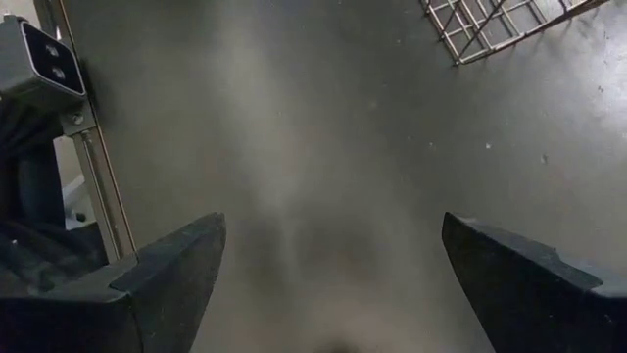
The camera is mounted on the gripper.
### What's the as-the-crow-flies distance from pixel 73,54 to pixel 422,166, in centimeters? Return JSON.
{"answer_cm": 28.6}

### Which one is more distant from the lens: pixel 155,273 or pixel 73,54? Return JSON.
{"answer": "pixel 73,54"}

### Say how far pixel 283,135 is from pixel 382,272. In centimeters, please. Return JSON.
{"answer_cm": 12.8}

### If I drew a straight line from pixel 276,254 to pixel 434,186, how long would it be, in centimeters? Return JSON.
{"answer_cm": 13.1}

